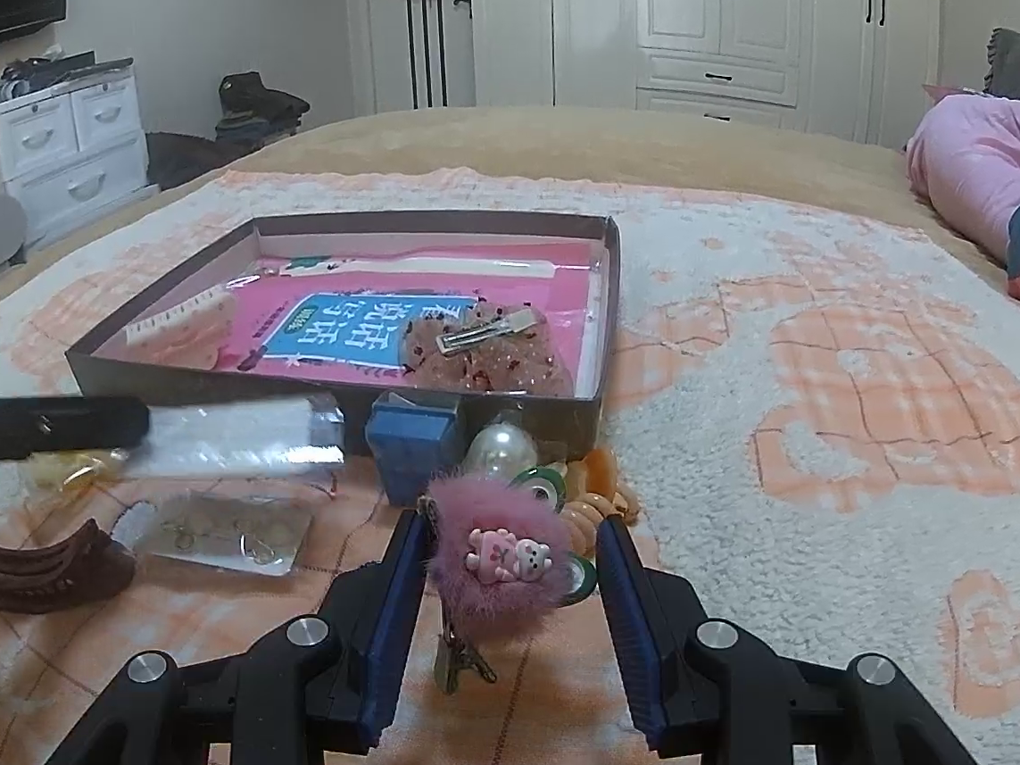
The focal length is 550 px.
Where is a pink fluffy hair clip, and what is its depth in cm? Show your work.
Position in the image: (499, 569)
Endpoints: (431, 559), (568, 559)
Apparent size = 568 − 431 = 137 px
True size ≈ 2.8 cm
Depth = focal length × true size / apparent size = 550 × 2.8 / 137 = 11.2 cm
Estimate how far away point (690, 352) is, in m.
0.283
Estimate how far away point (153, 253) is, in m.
0.482
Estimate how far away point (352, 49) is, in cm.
288.3
